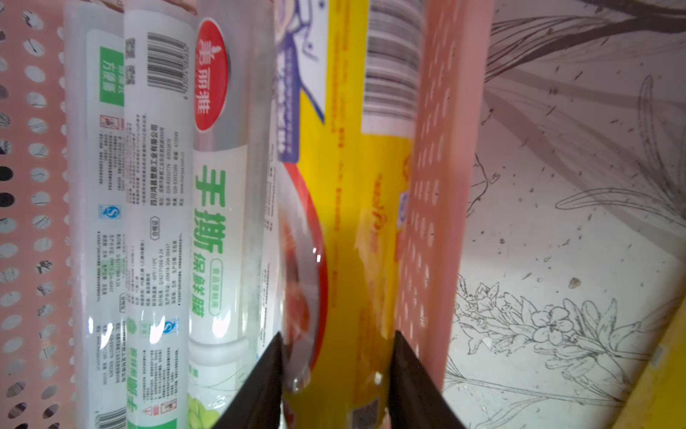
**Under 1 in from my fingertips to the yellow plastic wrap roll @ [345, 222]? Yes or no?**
no

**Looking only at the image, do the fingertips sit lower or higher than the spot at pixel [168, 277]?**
lower

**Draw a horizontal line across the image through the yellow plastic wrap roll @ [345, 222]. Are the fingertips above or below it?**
below

